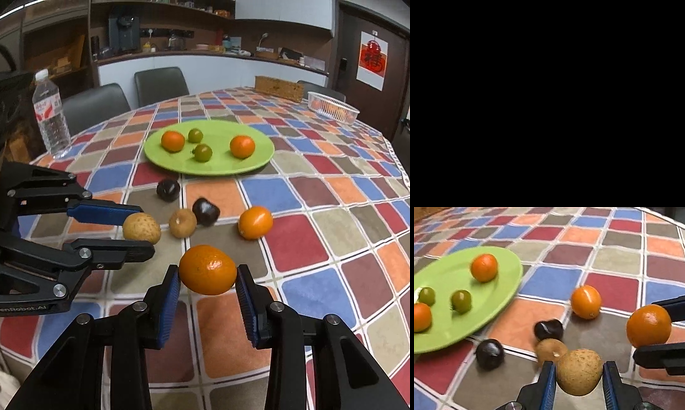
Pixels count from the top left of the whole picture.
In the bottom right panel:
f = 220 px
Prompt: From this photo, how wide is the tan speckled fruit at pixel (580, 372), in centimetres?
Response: Approximately 2.5 cm.

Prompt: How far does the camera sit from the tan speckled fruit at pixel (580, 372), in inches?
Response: Approximately 4.4 in.

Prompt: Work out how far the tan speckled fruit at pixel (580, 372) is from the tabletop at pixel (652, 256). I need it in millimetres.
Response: Approximately 263 mm.

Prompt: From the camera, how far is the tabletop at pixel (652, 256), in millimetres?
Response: Approximately 317 mm.

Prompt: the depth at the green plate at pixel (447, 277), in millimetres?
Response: Approximately 296 mm.

